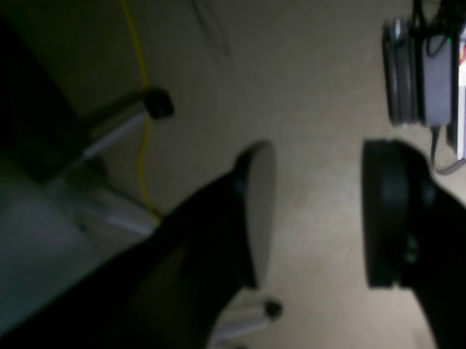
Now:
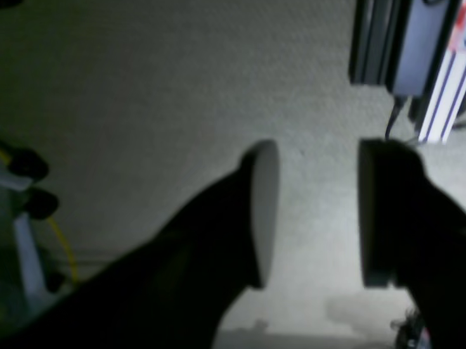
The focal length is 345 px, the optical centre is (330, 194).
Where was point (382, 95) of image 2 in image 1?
[420, 131]
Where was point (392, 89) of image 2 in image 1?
[425, 123]
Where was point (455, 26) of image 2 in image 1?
[460, 67]
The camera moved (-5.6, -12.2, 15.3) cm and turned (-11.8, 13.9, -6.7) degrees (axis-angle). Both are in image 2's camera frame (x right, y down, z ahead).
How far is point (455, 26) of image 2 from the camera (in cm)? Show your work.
Same point in image 1: (460, 67)
Lens distortion: small
Without the rotation = (460, 67) rotated by (11.8, -13.9, 6.7) degrees = (397, 3)
Disparity in x = 397 − 455 = -58 px
Pixels from centre = 397 − 330 = 67 px
Depth = (focal length × move right − pixels from centre × move ahead) ÷ disparity = (345 × (-5.6) − 67 × 15.3) ÷ (-58) = (-1932 − 1025.1) ÷ (-58) = -2957.1 ÷ (-58) = 51.0 cm
